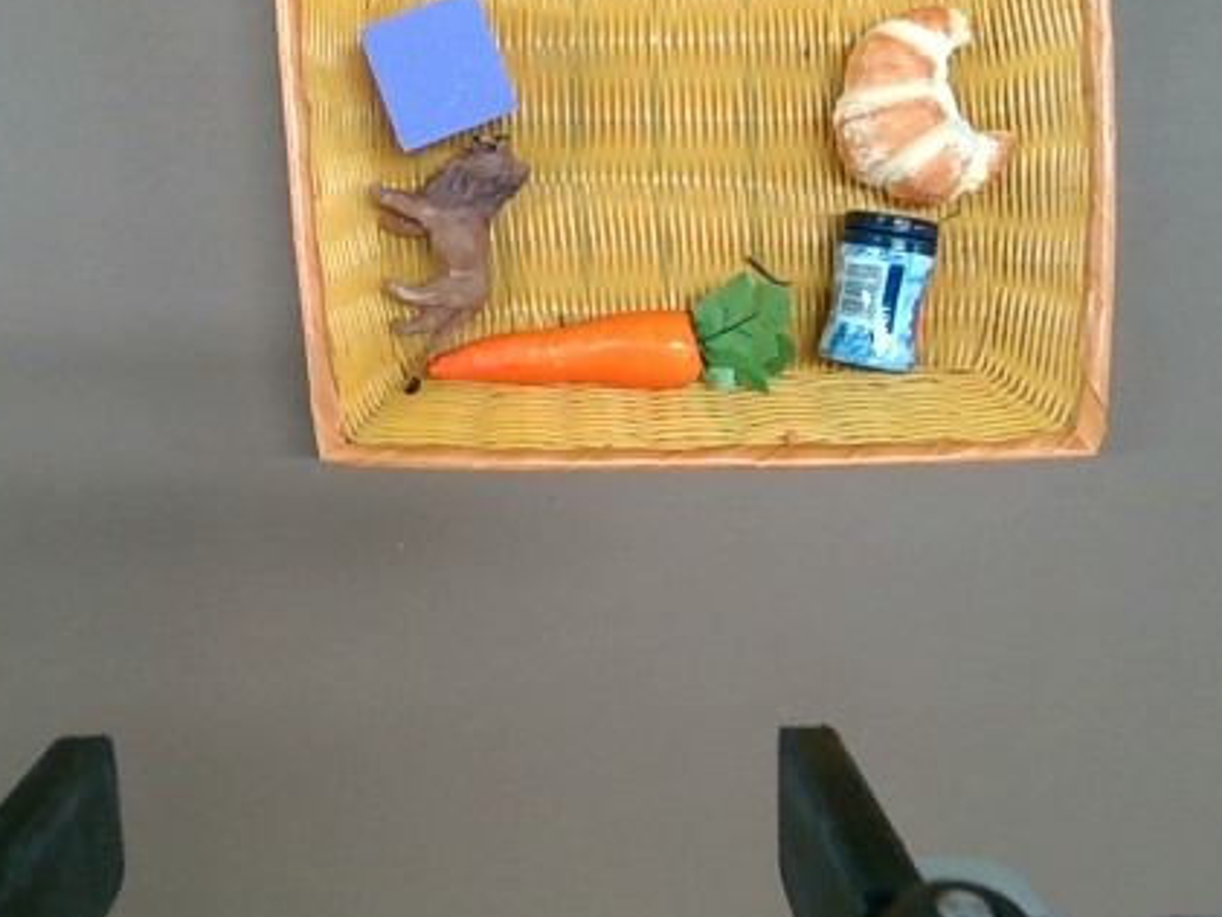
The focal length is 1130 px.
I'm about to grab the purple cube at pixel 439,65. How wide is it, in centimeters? About 5.7 centimeters.
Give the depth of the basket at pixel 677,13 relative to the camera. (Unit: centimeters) Approximately 58.7 centimeters.
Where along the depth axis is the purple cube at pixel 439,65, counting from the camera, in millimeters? Close to 530 millimeters.
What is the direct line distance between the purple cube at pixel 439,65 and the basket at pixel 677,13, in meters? Around 0.139 meters, point to point.
